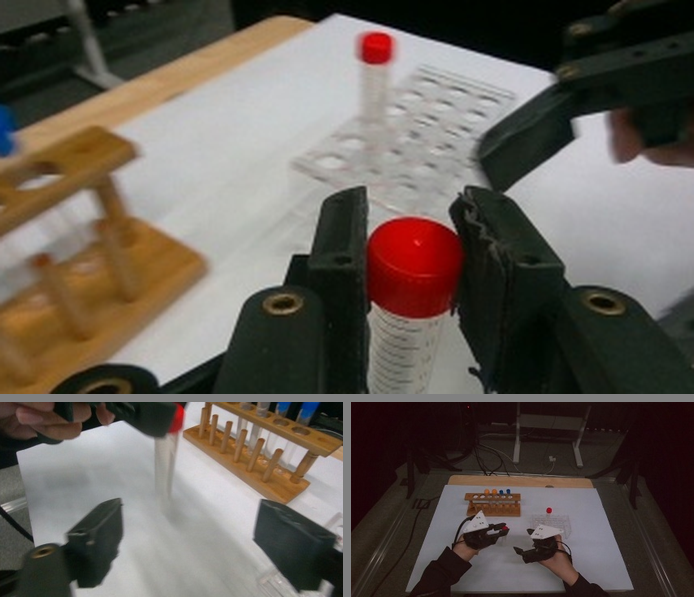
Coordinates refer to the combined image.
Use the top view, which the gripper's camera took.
What is the distance between the camera and the tube at (411, 280)? Reply in plain English.
Answer: Approximately 3.2 inches.
Tell me the distance between the camera and pixel (597, 220). Reply in plain English.
Answer: The camera is 13.5 inches from pixel (597, 220).
need distance pixel (96, 171) to the tube at (411, 280)
Reply in plain English.
Answer: Around 8.6 inches.
In terms of depth, which comes first from the camera: pixel (277, 337) or pixel (0, 140)? Reply in plain English.
Answer: Pixel (277, 337) is nearer.
How far back from the lens is pixel (333, 116)? Reply in plain English.
Answer: That's 17.7 inches.
